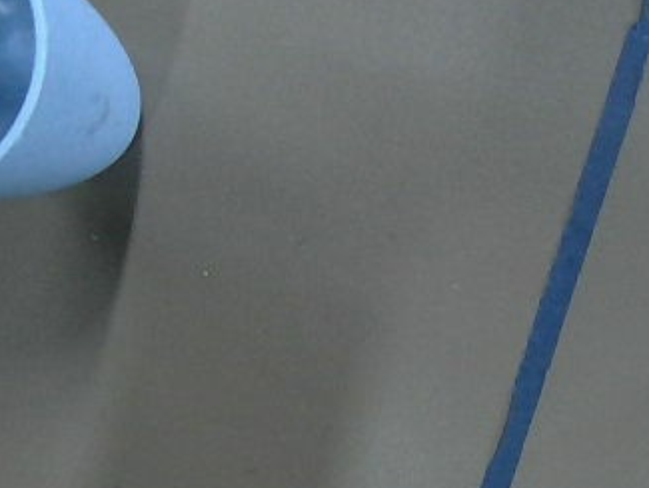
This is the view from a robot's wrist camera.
Please tell me the depth of the surface at <586, 19> as seen from the camera.
12.5 in from the camera.
So how far away from us is the surface at <134, 285> in this picture?
It's 13.4 in away.
Please verify whether the lens is less than 20 in from the surface at <584, 207>.
Yes
